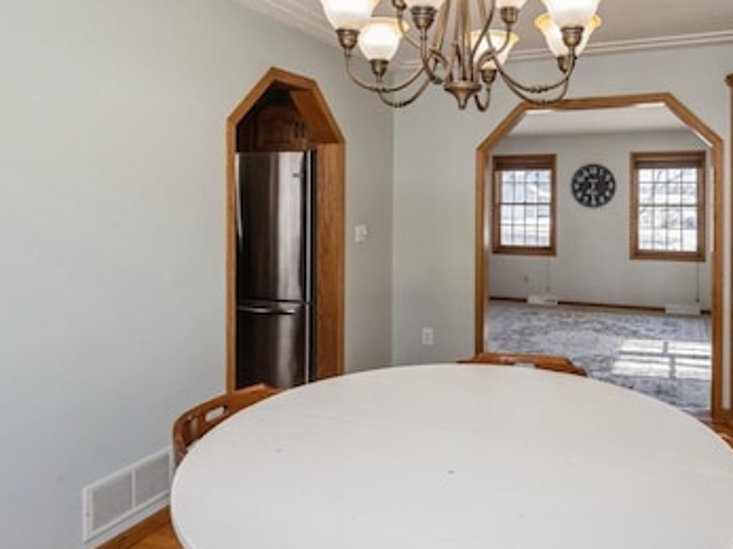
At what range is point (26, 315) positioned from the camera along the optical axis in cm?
228

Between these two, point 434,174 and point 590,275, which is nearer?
point 434,174

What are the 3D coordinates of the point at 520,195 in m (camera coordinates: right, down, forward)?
(2.18, -1.12, 8.30)

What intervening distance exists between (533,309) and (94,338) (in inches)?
246

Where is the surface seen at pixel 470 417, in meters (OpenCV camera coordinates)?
(0.29, 0.38, 1.67)

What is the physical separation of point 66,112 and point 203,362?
1.23 meters

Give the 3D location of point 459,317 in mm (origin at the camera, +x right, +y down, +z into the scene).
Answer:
(671, 297, 4289)

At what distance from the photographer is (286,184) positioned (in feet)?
12.7

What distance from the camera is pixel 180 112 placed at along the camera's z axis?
2.78 m

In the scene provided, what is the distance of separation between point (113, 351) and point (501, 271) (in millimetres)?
6597

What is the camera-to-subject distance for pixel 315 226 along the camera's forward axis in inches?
155

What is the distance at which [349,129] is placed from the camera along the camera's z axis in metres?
3.95

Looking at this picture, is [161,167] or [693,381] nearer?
[161,167]

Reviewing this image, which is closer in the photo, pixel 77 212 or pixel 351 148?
pixel 77 212

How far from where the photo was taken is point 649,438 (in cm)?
145

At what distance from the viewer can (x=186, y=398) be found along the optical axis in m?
2.94

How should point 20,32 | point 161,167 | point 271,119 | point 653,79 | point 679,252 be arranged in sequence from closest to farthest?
point 20,32 → point 161,167 → point 653,79 → point 271,119 → point 679,252

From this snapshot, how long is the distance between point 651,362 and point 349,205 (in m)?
3.04

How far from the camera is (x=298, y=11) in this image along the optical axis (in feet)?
10.3

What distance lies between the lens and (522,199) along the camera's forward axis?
27.2 feet

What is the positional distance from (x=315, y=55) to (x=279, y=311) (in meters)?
1.56

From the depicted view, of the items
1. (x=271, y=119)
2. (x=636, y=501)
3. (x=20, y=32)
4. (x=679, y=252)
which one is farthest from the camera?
(x=679, y=252)

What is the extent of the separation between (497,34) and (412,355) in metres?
3.00
